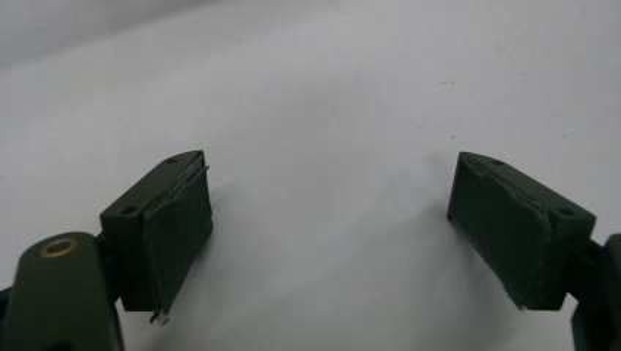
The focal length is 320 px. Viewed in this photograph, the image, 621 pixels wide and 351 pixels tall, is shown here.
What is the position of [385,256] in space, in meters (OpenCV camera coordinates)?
(0.024, 0.026, 0.100)

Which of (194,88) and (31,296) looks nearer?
(31,296)

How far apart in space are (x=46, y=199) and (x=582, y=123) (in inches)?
7.80

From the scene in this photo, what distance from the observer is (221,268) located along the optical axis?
0.320 ft

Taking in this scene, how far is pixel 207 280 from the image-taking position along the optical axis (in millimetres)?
96

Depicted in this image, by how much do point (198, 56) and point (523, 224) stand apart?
0.132m

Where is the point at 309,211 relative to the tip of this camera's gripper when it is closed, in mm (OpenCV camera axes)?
(-10, 5, -7)

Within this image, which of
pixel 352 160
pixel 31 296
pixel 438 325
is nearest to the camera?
pixel 31 296

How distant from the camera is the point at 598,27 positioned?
14.9 centimetres

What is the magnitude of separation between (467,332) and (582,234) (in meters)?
0.044

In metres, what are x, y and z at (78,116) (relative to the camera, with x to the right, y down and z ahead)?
(-0.088, -0.023, 0.121)

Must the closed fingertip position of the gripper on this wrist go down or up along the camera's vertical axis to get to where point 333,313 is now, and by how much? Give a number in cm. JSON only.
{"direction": "down", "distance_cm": 3.4}

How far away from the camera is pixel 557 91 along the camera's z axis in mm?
131

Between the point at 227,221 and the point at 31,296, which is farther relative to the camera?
the point at 227,221

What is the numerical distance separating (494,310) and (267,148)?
0.089 metres

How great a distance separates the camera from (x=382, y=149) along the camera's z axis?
4.62 inches

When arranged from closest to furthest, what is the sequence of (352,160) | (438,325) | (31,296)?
(31,296), (438,325), (352,160)

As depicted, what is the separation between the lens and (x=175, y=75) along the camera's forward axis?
0.131m

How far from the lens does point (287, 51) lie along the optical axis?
0.139 m

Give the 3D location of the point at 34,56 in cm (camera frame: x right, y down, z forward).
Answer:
(-11.8, -5.1, 13.6)

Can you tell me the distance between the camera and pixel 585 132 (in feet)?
0.400

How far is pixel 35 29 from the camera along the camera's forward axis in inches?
5.65

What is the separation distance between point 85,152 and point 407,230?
0.116 m

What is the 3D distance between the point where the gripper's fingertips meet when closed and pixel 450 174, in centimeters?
4.1

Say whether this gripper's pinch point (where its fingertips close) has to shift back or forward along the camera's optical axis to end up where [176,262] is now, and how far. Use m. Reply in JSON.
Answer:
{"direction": "back", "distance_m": 0.038}

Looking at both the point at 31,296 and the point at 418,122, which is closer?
the point at 31,296

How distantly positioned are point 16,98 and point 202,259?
0.103 meters
